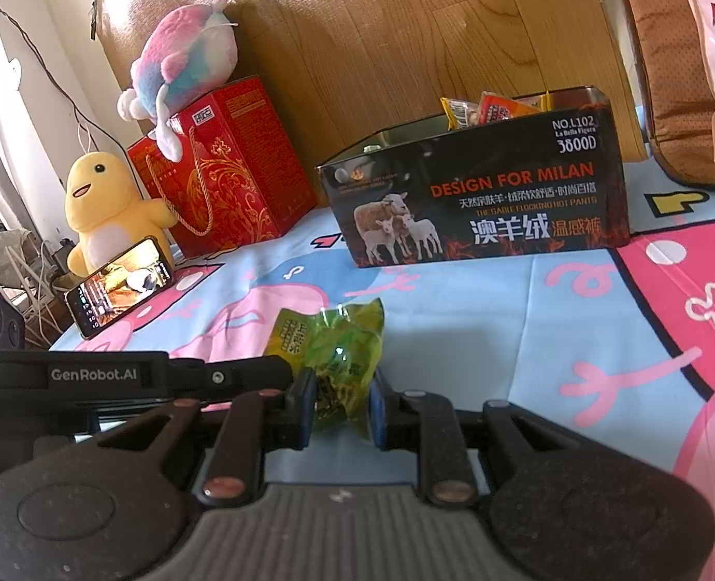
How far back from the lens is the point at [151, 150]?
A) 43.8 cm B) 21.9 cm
A
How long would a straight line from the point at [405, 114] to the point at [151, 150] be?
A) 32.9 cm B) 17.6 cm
A
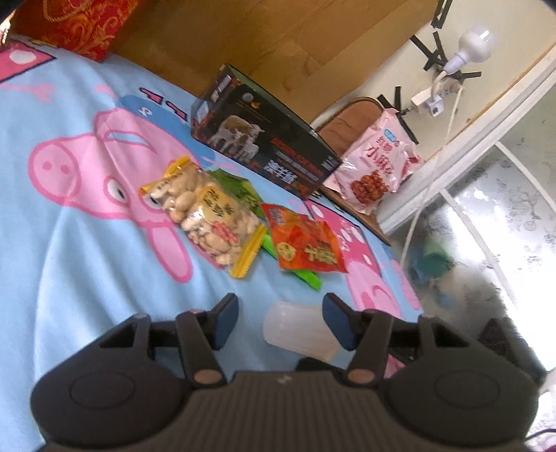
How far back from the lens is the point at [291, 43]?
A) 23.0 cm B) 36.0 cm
B
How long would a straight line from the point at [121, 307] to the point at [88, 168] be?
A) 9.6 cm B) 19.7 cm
A
